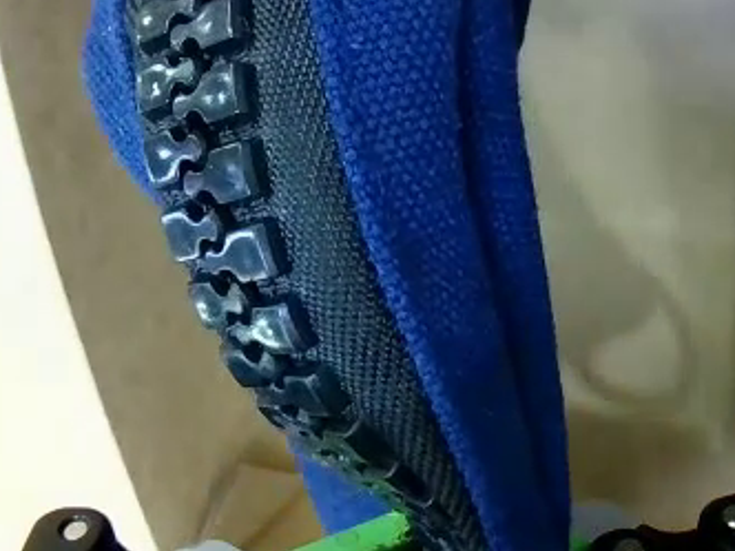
> I want to know how far the navy pencil case at pixel column 370, row 200 is from the camera. Answer in a sentence.
The distance from the camera to the navy pencil case at pixel column 370, row 200 is 7.7 cm.
> So how far is pixel column 49, row 430 from the navy pencil case at pixel column 370, row 200? Answer in a sentence.
As the crow flies, pixel column 49, row 430 to the navy pencil case at pixel column 370, row 200 is 18.8 cm.
> What depth does the camera see pixel column 14, row 169 at? Answer in a sentence.
The distance from the camera to pixel column 14, row 169 is 18.7 cm.
> Can you see whether pixel column 213, row 235 or pixel column 49, row 430 is farther from the camera? Answer in a sentence.
Comparing how far pixel column 213, row 235 and pixel column 49, row 430 are from the camera, the farther is pixel column 49, row 430.
> Pick the farther one: pixel column 685, row 425 or pixel column 483, row 412. Answer in a sentence.
Between pixel column 685, row 425 and pixel column 483, row 412, the one lying at greater depth is pixel column 685, row 425.
